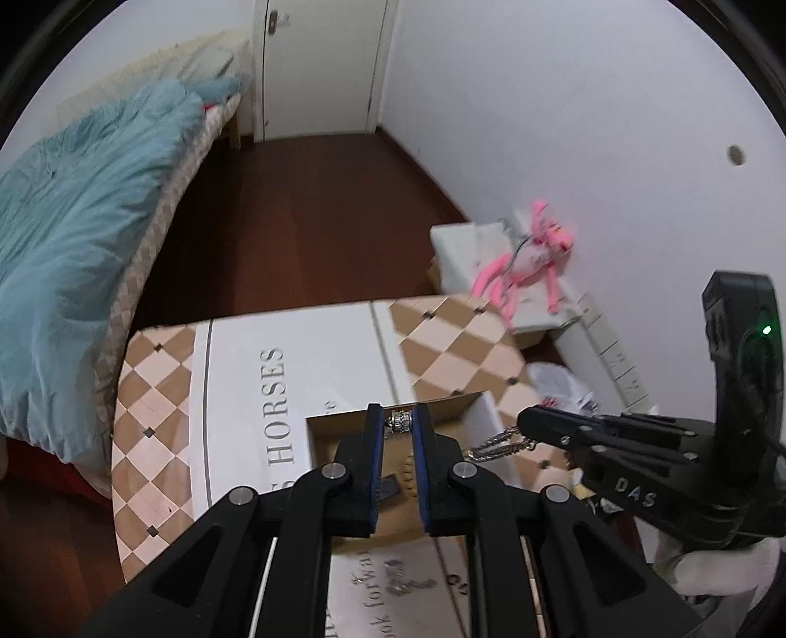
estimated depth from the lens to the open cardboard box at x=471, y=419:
310 mm
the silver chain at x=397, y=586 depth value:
221 mm
